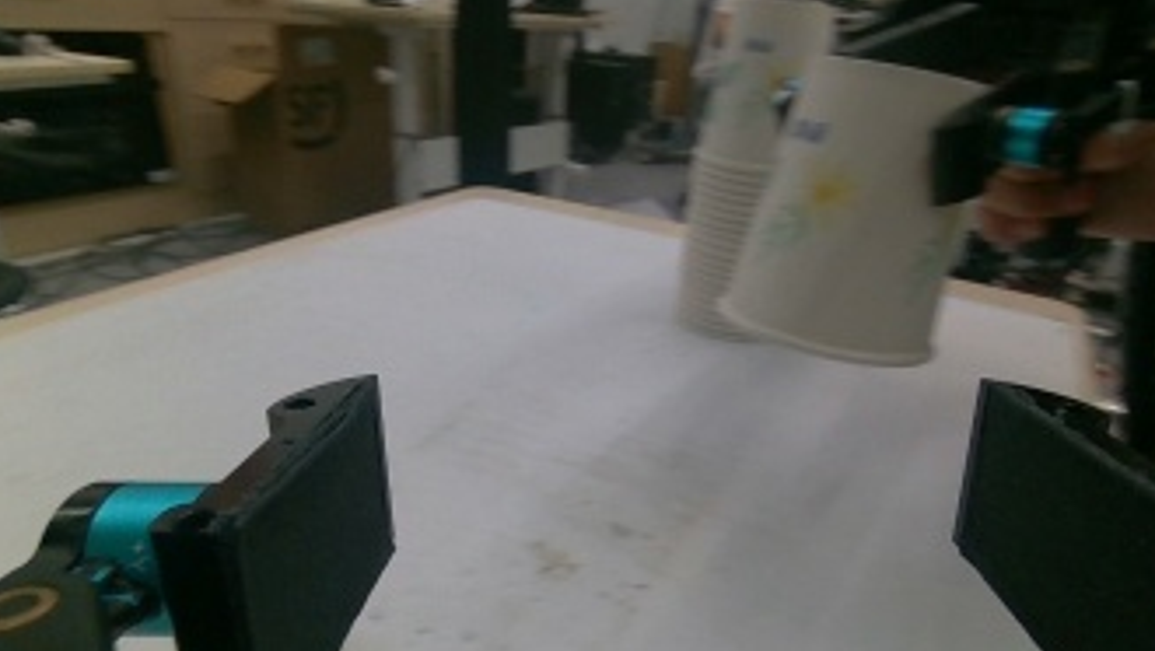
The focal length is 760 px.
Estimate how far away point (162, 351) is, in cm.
38.7
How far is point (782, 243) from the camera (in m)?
0.228
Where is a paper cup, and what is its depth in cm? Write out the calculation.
Position in the image: (848, 246)
Edges: (820, 350), (896, 66)
Size in pixels = sqrt((896 - 820)^2 + (350 - 66)^2) = 294 px
True size ≈ 8.0 cm
Depth = focal length * true size / size in pixels = 760 * 8.0 / 294 = 20.7 cm
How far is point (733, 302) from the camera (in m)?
0.243
